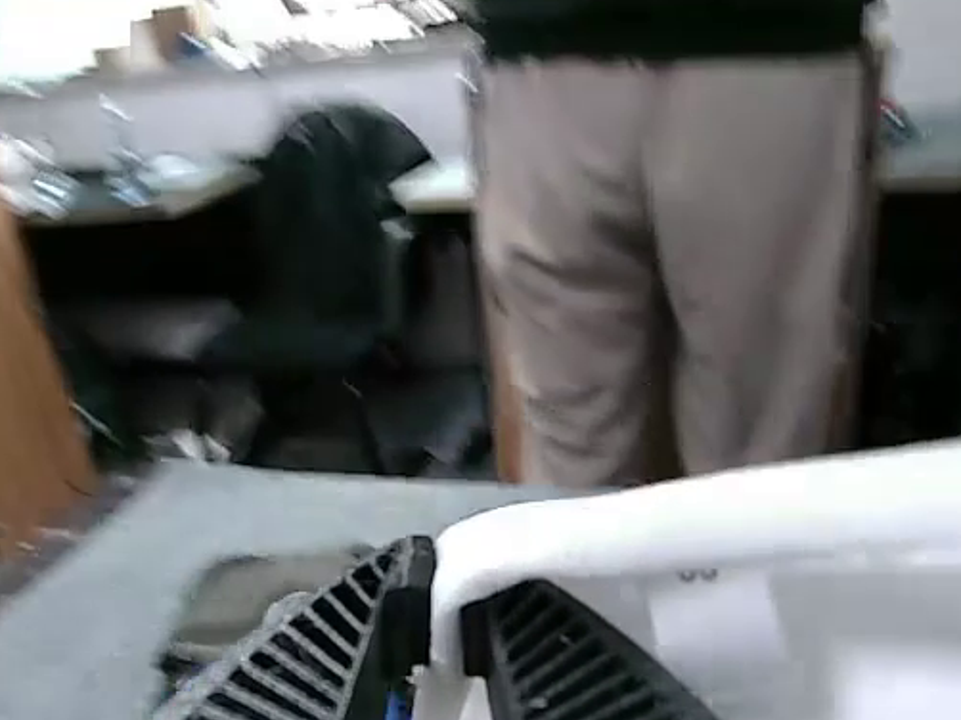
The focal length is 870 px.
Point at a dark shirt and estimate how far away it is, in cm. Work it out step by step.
Location: (665, 8)
Edges: (479, 7), (866, 7)
Span in the image = 866 - 479 = 387 px
Actual span ≈ 28.7 cm
Distance = focal length * actual span / span in the image = 870 * 28.7 / 387 = 64.5 cm
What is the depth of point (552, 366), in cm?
81.8
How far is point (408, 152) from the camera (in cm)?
181.3
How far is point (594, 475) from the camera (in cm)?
86.8
